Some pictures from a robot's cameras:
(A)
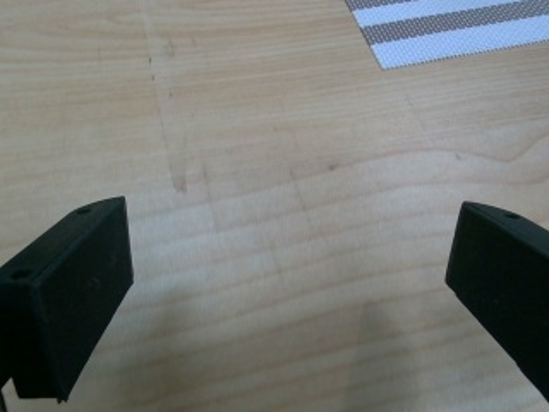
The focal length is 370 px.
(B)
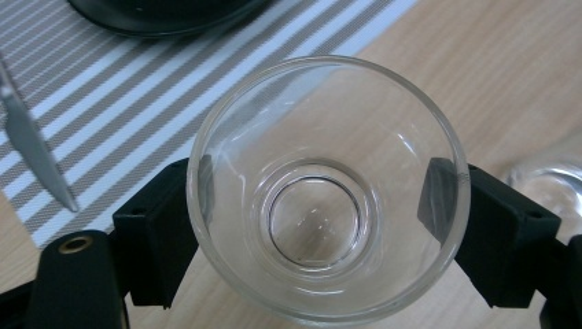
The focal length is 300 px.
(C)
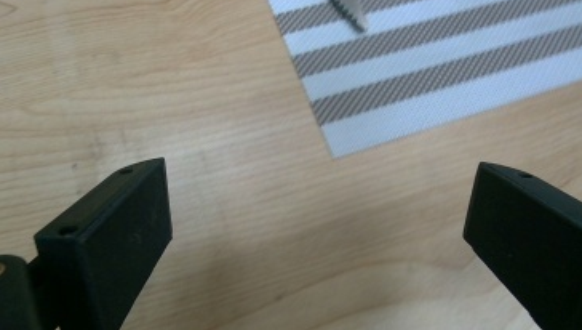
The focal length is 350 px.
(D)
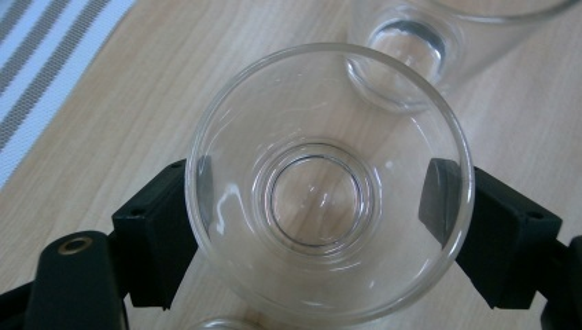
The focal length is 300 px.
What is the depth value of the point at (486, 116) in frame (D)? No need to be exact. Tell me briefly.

Around 6 inches.

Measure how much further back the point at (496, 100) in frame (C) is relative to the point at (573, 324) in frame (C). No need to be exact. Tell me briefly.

3 inches, approximately.

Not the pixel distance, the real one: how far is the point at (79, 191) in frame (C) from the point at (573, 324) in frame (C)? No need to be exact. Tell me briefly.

Somewhere around 6 inches.

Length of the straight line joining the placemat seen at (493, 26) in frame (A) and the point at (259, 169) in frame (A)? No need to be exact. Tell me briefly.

~5 inches

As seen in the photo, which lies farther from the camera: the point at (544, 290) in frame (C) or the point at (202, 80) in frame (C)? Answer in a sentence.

That's the point at (202, 80) in frame (C).

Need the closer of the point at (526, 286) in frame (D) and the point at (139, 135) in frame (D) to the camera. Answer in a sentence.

It's the point at (526, 286) in frame (D).

